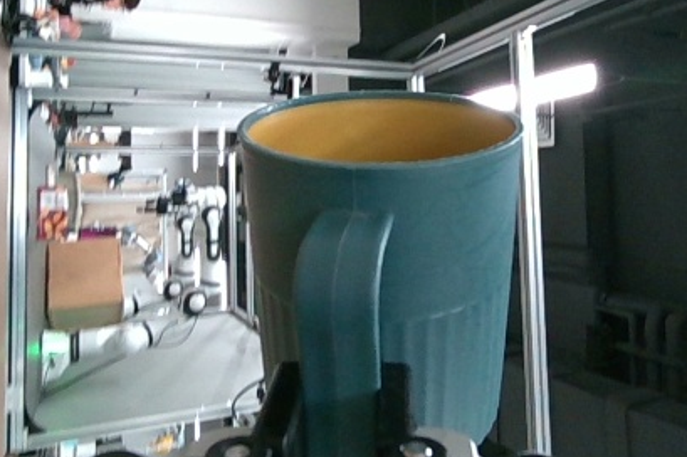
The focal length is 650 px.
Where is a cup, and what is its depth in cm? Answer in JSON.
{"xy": [380, 195], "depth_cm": 13.9}
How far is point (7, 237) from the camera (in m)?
1.732
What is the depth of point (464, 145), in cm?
19.8
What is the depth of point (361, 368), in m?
0.129
